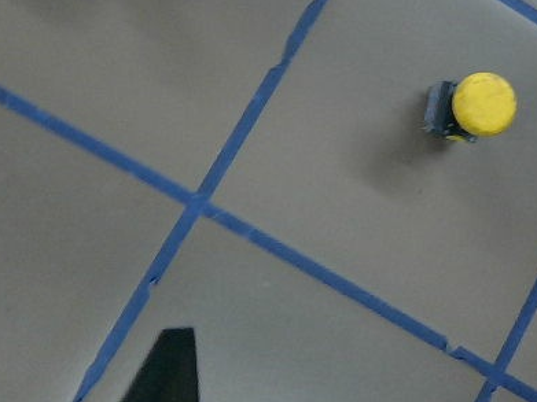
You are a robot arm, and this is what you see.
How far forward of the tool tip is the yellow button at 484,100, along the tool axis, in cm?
22.0 cm
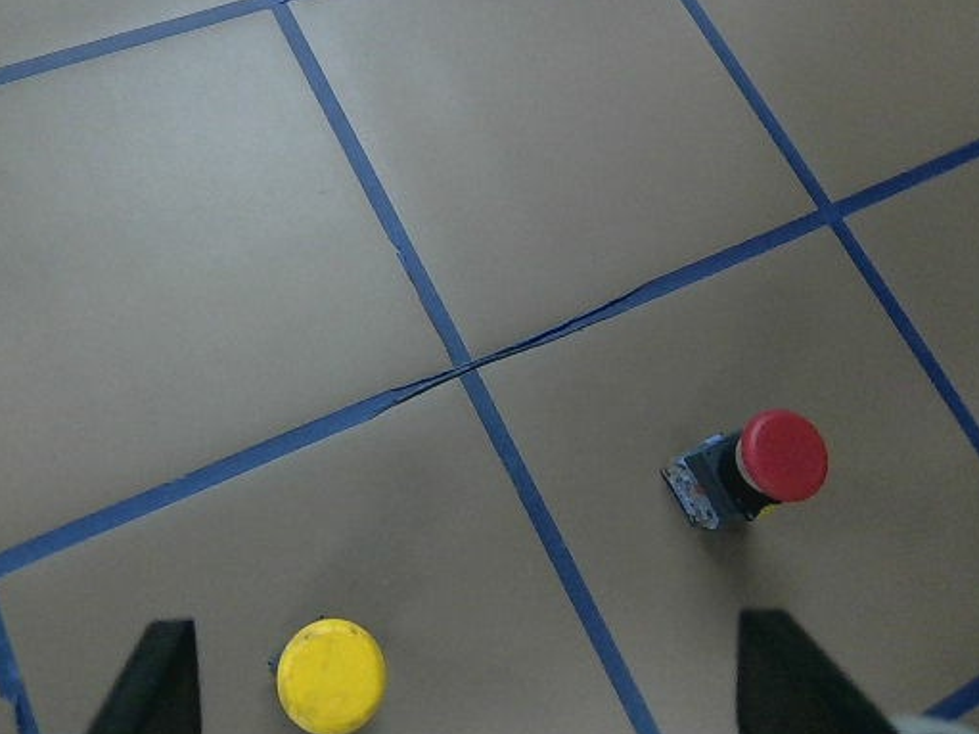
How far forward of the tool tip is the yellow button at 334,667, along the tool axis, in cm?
14.2 cm
